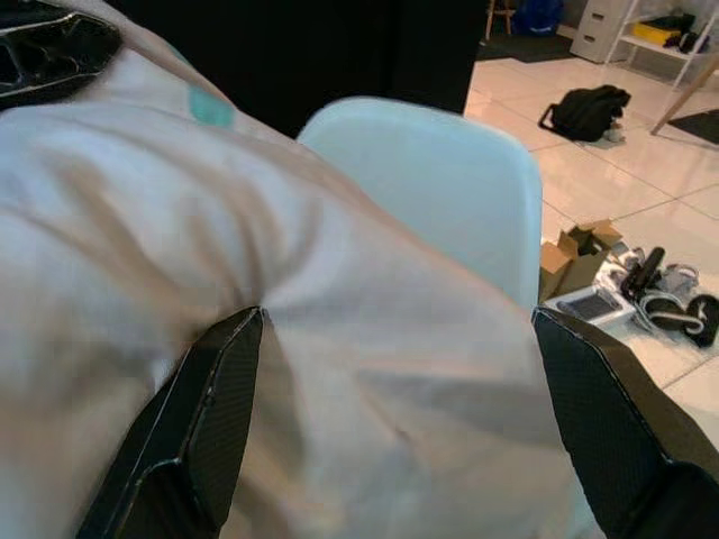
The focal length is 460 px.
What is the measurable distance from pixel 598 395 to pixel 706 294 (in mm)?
1211

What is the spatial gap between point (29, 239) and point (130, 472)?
2.01 inches

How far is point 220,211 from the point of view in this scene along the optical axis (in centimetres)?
11.6

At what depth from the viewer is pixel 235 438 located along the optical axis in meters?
0.08

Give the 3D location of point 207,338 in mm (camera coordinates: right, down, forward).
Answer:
(-30, 15, 89)

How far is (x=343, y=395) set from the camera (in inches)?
4.55

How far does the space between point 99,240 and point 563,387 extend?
10.2cm

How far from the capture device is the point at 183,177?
0.11 meters

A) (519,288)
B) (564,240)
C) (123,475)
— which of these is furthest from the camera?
(564,240)

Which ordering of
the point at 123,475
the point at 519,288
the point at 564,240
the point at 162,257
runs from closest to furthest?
the point at 123,475, the point at 162,257, the point at 519,288, the point at 564,240

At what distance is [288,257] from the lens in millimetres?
121

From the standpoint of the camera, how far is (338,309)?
0.389 ft

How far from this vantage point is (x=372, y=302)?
0.12 metres

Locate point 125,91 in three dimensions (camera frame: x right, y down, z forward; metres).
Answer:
(-0.070, -0.052, 0.137)

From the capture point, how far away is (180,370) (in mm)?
80

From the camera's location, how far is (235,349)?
89 millimetres

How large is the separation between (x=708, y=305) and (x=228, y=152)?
1.22 meters

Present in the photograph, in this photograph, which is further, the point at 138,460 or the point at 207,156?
the point at 207,156

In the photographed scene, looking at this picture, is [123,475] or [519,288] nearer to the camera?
[123,475]

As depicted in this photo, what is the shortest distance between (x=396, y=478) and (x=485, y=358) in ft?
0.13

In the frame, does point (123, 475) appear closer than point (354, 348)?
Yes

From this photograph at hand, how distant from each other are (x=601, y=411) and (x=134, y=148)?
0.364 ft

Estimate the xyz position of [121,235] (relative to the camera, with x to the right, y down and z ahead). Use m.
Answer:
(-0.050, -0.006, 0.096)
